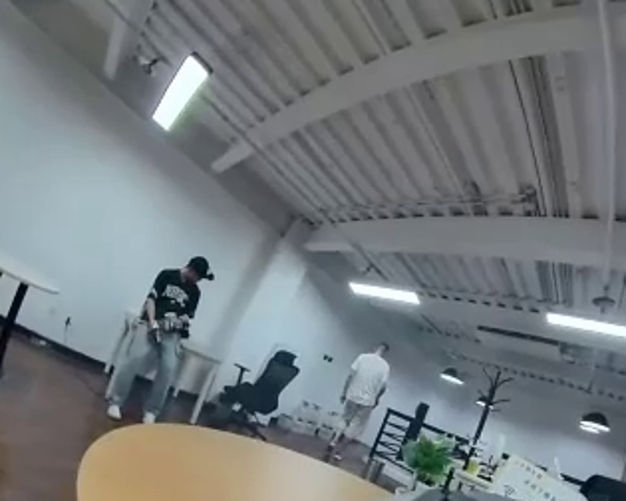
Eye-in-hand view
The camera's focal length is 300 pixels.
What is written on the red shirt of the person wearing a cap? The shirt is black, not red, and its writing isn't readable.
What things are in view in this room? Two people, tables, an office chair, a green plant, a coat rack, ceiling lights
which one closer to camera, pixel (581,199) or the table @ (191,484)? the table @ (191,484)
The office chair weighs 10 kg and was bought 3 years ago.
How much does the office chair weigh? 10 kg
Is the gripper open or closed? The gripper can't be seen in this photo, so there's no telling whether it is open or closed.
